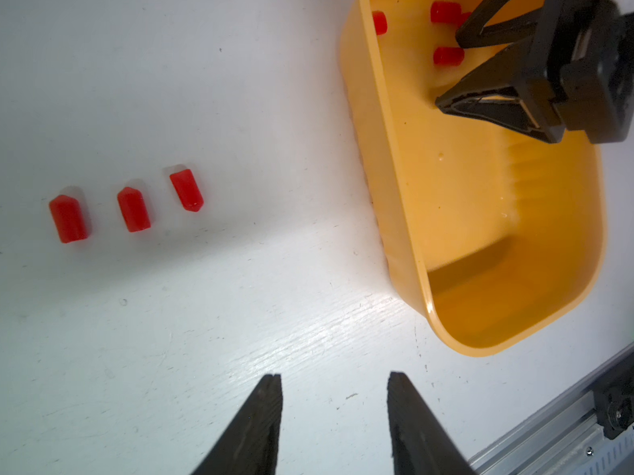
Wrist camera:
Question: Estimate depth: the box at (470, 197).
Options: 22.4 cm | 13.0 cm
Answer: 22.4 cm

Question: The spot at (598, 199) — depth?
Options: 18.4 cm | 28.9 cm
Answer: 18.4 cm

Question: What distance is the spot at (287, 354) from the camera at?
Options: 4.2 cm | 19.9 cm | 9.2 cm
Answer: 19.9 cm

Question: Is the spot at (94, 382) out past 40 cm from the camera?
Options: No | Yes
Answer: No

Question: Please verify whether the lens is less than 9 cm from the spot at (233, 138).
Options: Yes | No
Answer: No

